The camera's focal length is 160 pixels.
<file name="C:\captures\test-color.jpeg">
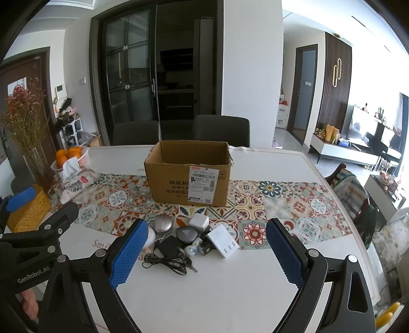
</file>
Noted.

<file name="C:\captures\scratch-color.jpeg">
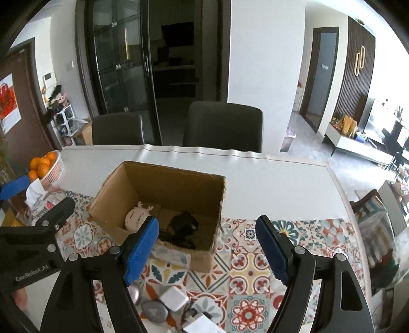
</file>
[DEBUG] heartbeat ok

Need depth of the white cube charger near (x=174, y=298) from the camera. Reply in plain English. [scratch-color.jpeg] 23.5 centimeters from the camera.
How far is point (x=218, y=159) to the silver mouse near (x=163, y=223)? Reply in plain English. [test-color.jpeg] The distance is about 28.7 centimeters.
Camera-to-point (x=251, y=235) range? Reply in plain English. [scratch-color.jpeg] 36.5 centimeters or so.
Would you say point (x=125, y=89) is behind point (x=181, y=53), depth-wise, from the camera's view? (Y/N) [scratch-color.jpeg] N.
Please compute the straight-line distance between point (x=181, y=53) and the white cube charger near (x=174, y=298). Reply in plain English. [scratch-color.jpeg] 358.2 centimeters or so.
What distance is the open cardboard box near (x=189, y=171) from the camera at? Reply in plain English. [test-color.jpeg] That's 41.6 centimeters.
